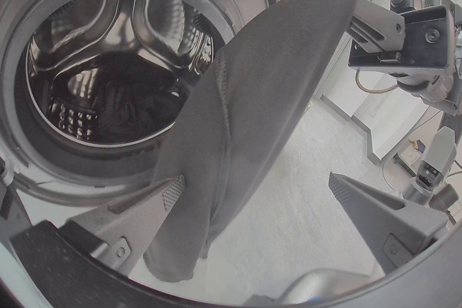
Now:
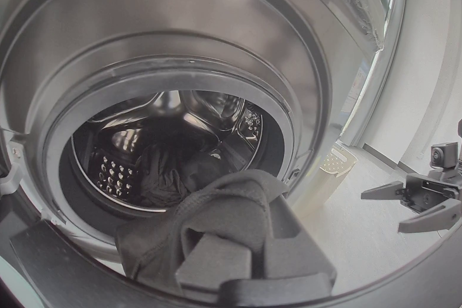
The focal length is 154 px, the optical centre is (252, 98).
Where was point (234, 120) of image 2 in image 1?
[191, 56]
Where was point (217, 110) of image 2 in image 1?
[174, 46]
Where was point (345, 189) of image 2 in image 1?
[300, 132]
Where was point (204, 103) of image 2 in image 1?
[159, 37]
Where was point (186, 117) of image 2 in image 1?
[141, 53]
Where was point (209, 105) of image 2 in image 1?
[164, 40]
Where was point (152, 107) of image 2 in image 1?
[105, 43]
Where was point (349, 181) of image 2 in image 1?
[305, 126]
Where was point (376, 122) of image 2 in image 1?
[335, 76]
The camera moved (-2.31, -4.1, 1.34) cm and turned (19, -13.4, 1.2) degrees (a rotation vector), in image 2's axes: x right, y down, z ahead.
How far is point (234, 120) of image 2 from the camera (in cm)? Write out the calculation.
Match in image 1: (191, 56)
Lens distortion: too large to triangulate
Depth by eye ≈ 51.8 cm
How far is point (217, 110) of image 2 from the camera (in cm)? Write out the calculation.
Match in image 1: (174, 46)
Lens distortion: too large to triangulate
Depth by eye ≈ 47.6 cm
